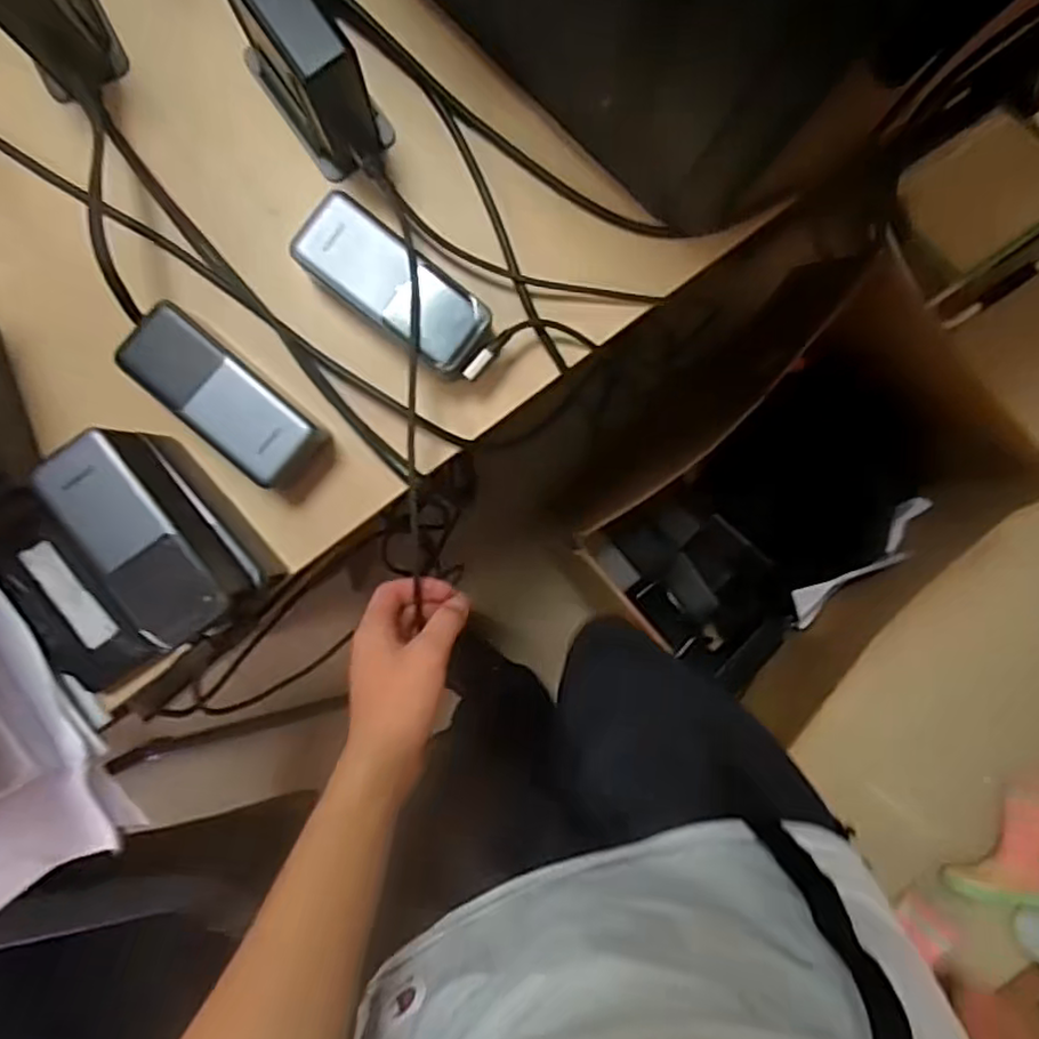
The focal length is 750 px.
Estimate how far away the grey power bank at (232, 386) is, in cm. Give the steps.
Opposite edges: (134, 327), (301, 468)
Actual size ≈ 14.4 cm
Apparent size = √((301 - 134)² + (468 - 327)²) = 219 px
Distance = focal length · actual size / apparent size = 750 · 14.4 / 219 = 49.3 cm
